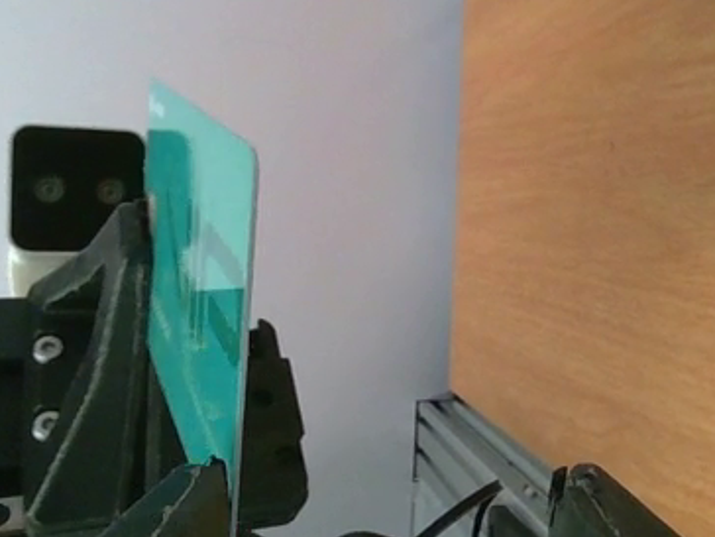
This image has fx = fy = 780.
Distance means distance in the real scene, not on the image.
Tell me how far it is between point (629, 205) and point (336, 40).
15.0 in

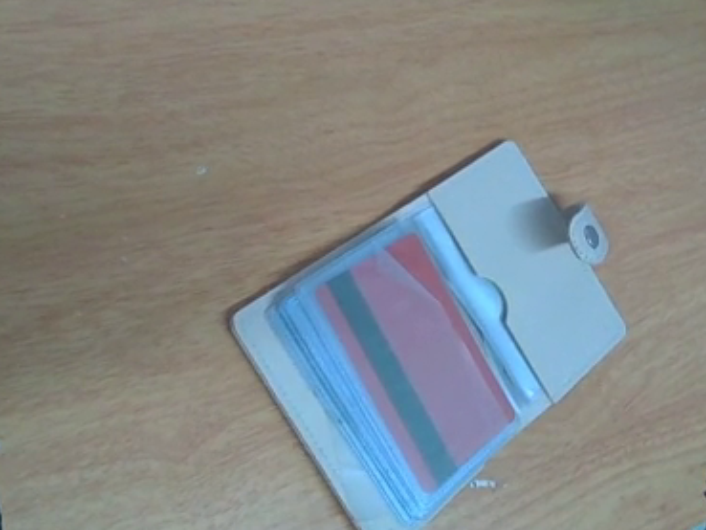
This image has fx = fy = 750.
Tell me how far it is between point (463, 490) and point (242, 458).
3.7 in

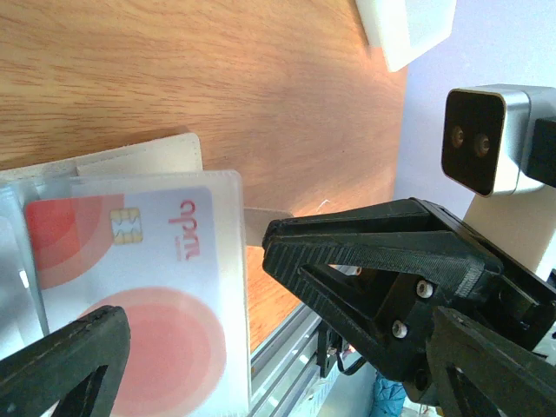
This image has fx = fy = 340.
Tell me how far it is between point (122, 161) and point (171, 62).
1.9 in

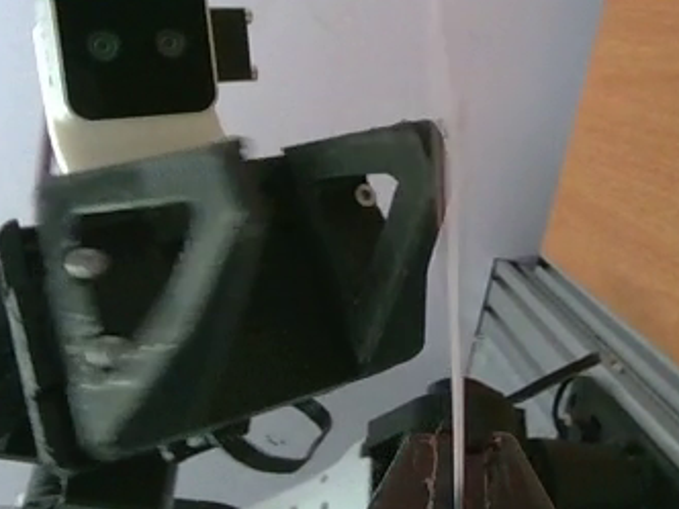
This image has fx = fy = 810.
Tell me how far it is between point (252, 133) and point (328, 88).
2.8 in

